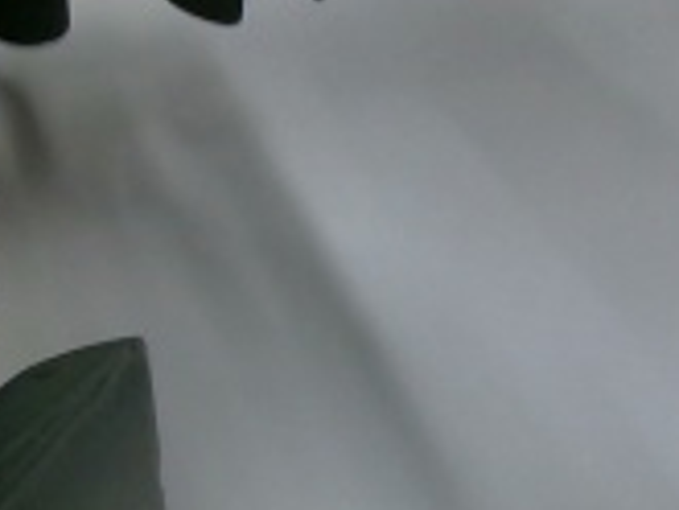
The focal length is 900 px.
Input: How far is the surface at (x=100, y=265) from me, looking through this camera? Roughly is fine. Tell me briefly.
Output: Maybe 0.28 m.
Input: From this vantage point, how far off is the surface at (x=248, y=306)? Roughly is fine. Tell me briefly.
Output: Somewhere near 0.25 m.
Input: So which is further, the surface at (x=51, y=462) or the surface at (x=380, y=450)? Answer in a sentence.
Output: The surface at (x=380, y=450) is the more distant one.
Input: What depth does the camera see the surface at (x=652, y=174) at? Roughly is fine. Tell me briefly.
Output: Close to 0.23 m.
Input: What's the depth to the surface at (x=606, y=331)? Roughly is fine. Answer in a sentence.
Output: That's 0.20 m.
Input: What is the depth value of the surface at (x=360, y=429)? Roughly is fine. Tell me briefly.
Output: Maybe 0.21 m.
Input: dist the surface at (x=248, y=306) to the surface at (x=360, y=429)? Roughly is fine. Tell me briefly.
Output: Roughly 0.06 m.
